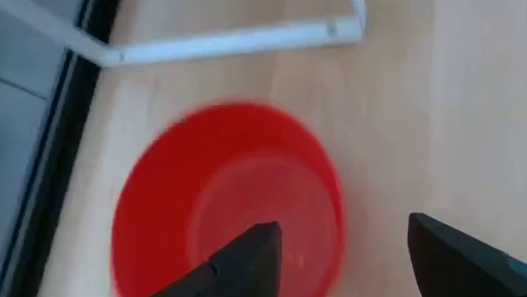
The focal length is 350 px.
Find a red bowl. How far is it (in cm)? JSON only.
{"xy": [235, 171], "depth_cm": 19.9}
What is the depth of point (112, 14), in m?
0.276
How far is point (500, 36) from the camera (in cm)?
16.8
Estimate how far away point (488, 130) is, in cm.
16.0
